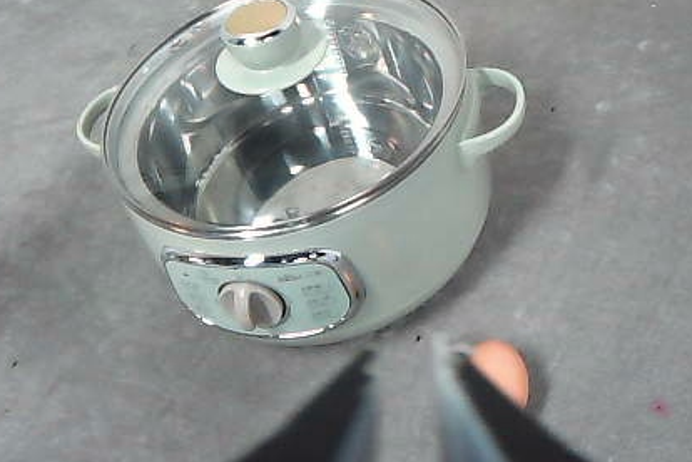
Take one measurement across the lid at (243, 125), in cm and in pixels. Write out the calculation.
True size ≈ 23.5 cm
Edges: (119, 183), (453, 29)
Apparent size = √((453 − 119)² + (183 − 29)²) = 368 px
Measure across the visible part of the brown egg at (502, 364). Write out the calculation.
True size ≈ 3.8 cm
Edges: (482, 343), (528, 390)
Apparent size = √((528 − 482)² + (390 − 343)²) = 66 px
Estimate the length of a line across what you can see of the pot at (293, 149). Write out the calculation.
True size ≈ 22.4 cm
Edges: (155, 257), (464, 63)
Apparent size = √((464 − 155)² + (257 − 63)²) = 365 px
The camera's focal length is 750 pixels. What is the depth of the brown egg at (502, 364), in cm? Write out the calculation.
Depth = focal length × true size ÷ apparent size = 750 × 3.8 ÷ 66 = 43.2 cm
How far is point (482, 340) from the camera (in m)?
0.501
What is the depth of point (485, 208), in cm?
52.3
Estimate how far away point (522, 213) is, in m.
0.565
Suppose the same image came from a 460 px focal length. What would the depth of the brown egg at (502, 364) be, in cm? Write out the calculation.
Depth = focal length × true size ÷ apparent size = 460 × 3.8 ÷ 66 = 26.5 cm
